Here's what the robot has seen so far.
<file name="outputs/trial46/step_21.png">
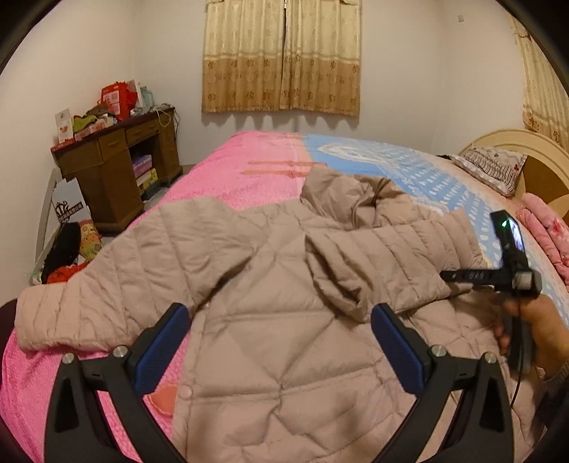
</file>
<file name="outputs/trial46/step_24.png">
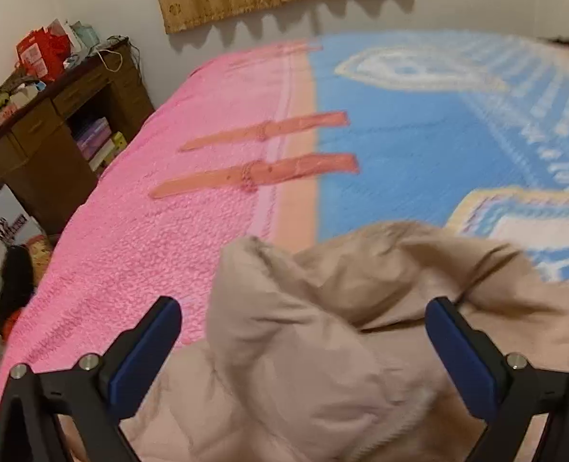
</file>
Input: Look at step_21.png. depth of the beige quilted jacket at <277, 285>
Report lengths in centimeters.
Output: 22.6
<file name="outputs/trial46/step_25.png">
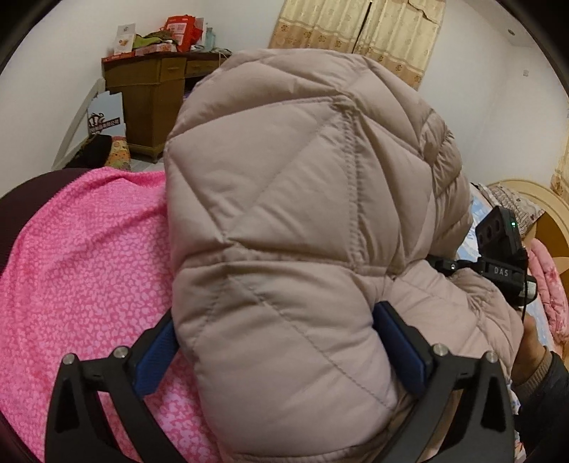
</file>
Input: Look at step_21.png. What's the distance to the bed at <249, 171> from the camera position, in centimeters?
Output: 56.8
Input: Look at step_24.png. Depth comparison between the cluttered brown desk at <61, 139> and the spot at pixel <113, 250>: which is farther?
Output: cluttered brown desk at <61, 139>
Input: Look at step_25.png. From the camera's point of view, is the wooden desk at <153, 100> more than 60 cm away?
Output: Yes
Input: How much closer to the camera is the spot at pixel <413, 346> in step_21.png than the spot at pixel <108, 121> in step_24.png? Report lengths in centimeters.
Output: 137.0
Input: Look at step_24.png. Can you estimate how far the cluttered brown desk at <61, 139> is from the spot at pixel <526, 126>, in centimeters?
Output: 153.9
